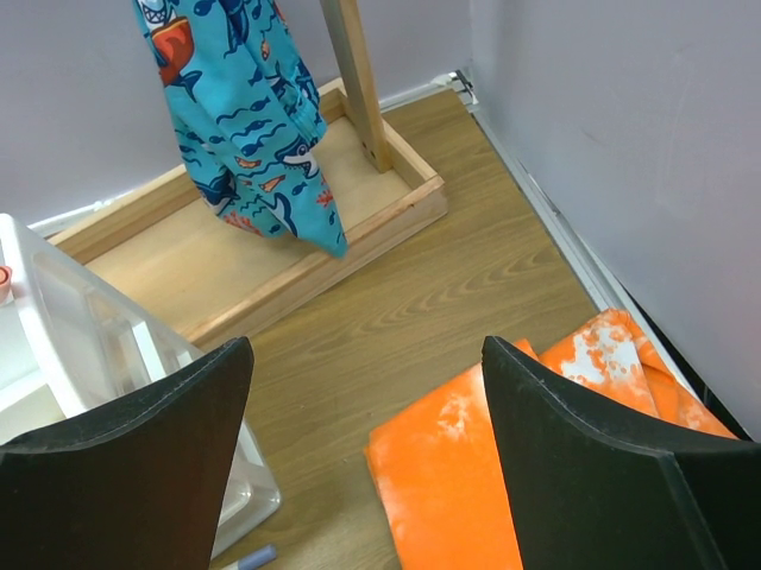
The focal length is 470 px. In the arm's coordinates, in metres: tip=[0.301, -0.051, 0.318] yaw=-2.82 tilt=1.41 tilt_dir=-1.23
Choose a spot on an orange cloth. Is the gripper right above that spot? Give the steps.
Orange cloth: at (432, 457)
Spot straight below the gripper: (432, 477)
Gap right in the image ≈ 0.001 m
Gap up in the image ≈ 0.015 m
Image right, in the arm's axes = (cos(yaw), sin(yaw)) = (cos(-2.82), sin(-2.82)) = (-0.949, -0.316)
Image up, in the arm's axes = (-sin(yaw), cos(yaw)) = (0.316, -0.949)
Move = gap right · image right + gap up · image up = 0.001 · (-0.949, -0.316) + 0.015 · (0.316, -0.949) = (0.004, -0.015) m
Target = tip + move = (0.301, -0.051) + (0.004, -0.015) = (0.305, -0.066) m
Distance to move = √(0.004² + (-0.015)²) = 0.016 m
Lined up (within 0.02 m)? 0.016 < 0.02, so yes
